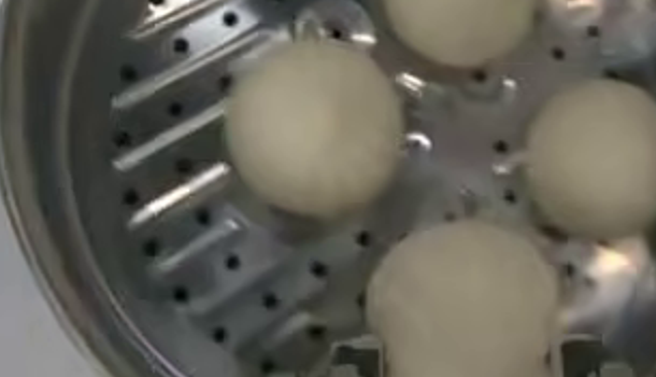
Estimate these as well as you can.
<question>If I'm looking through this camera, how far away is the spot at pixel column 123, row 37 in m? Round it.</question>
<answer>0.33 m.</answer>
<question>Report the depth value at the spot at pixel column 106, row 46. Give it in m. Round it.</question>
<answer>0.32 m.</answer>
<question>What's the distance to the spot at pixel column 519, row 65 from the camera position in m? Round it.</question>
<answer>0.34 m.</answer>
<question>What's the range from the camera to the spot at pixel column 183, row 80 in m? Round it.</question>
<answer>0.33 m.</answer>
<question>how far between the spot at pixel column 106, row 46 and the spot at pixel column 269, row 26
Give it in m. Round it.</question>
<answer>0.07 m.</answer>
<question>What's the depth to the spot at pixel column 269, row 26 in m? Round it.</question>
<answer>0.33 m.</answer>
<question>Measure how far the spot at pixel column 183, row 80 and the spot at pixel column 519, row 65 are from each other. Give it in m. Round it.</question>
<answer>0.16 m.</answer>
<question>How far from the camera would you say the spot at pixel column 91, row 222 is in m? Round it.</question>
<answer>0.31 m.</answer>
